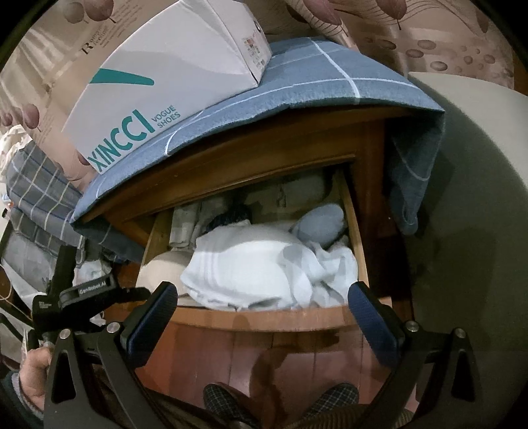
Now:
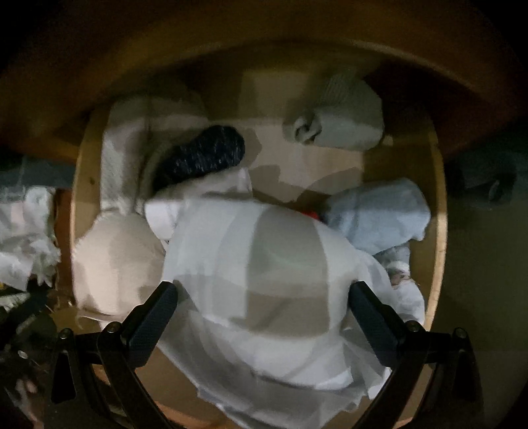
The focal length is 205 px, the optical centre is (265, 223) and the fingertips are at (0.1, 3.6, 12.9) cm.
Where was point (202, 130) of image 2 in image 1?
[229, 208]
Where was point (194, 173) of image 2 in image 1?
[222, 224]
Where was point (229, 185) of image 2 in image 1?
[237, 225]
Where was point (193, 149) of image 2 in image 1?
[223, 216]
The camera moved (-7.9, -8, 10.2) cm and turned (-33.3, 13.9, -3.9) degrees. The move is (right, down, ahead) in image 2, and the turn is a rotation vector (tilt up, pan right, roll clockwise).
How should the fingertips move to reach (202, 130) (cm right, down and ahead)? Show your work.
In image 1: (229, 208)
Lens distortion: too large to triangulate
Depth: about 17.7 cm
Right of the camera: about -6.0 cm
Down from the camera: about -9.1 cm
From the fingertips = (right, down, depth) - fingertips = (-6.0, -9.1, 17.7) - (0.1, 3.6, 12.9) = (-6.1, -12.7, 4.8) cm
Between the fingers? no
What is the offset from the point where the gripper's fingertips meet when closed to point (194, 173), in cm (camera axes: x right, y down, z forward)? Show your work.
In image 1: (222, 224)
Lens distortion: too large to triangulate
Depth: about 16.0 cm
Right of the camera: about -5.9 cm
Down from the camera: about -4.2 cm
From the fingertips = (right, down, depth) - fingertips = (-5.9, -4.2, 16.0) - (0.1, 3.6, 12.9) = (-6.0, -7.8, 3.1) cm
Between the fingers? no
